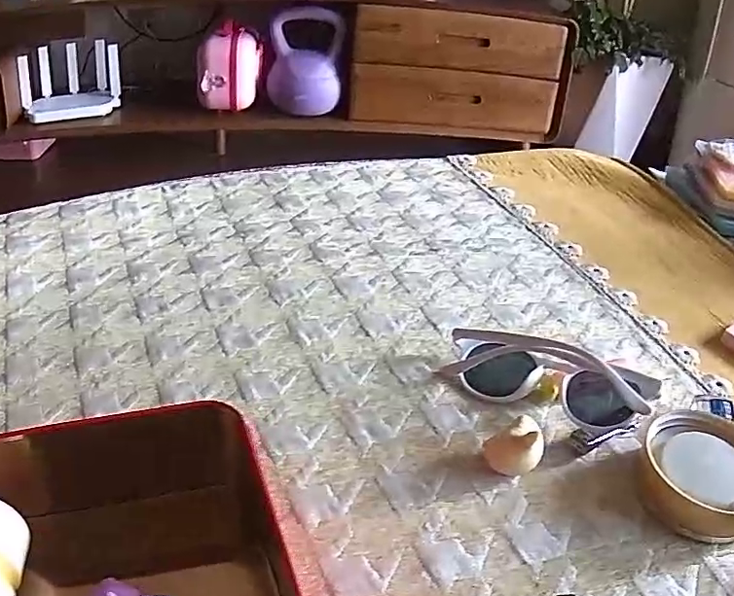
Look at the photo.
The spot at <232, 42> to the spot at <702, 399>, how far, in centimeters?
About 146.1 cm, straight-line.
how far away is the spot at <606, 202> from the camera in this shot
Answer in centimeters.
Somewhere near 64.8 cm.
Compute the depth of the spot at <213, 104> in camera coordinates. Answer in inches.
Its depth is about 65.7 in.
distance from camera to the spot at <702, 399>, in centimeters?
The spot at <702, 399> sits about 39.8 cm away.
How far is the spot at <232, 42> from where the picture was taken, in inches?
About 63.1 in from the camera.
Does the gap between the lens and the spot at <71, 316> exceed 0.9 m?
no
